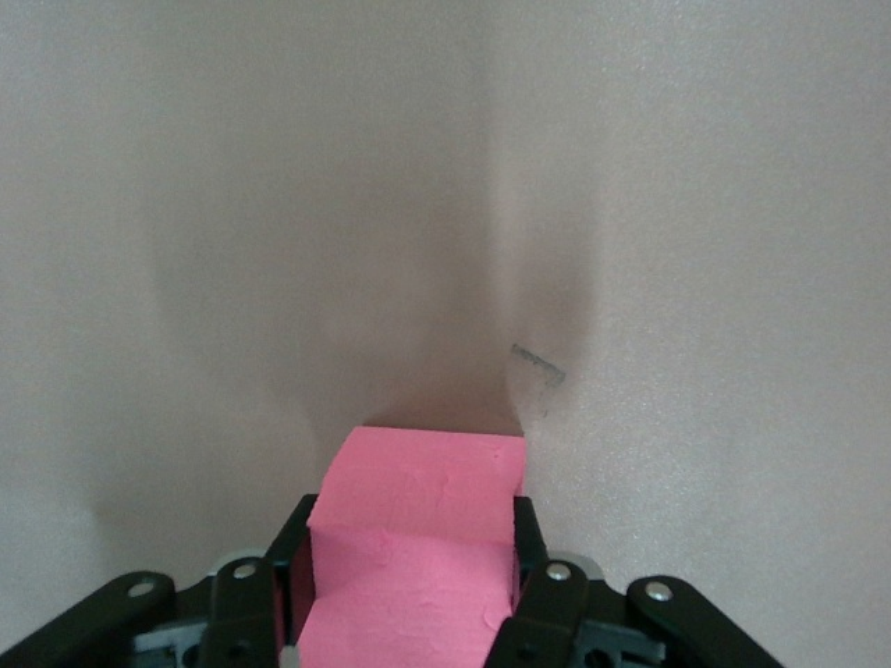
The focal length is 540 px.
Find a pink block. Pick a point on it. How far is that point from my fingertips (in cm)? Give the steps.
Where the fingertips would meet: at (416, 543), depth ≈ 16.4 cm
Pink block: at (412, 515), depth ≈ 13.6 cm
Forward = object depth - fingertip depth = 13.6 - 16.4 = -2.8 cm
Right of the fingertips ≈ 0.1 cm
Down from the fingertips ≈ -1.8 cm
Straight-line distance = √(forward² + right² + down²) = √((-2.8)² + 0.1² + (-1.8)²) = 3.3 cm
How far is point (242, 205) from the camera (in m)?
0.177
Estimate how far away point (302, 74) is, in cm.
16.5
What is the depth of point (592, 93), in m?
0.155
